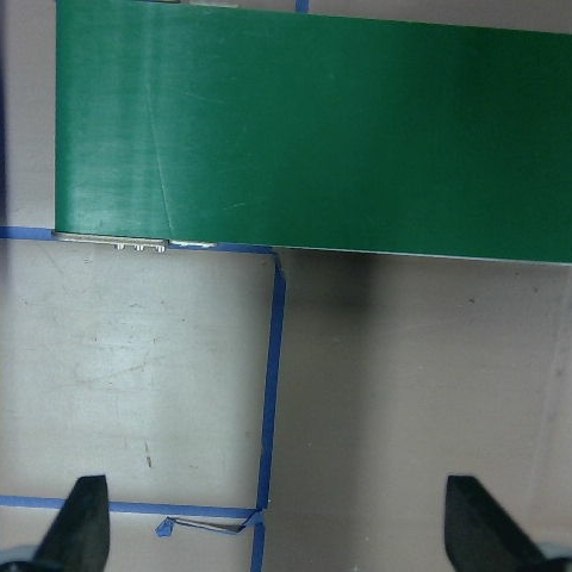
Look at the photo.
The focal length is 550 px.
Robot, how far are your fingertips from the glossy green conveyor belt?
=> 26.9 centimetres
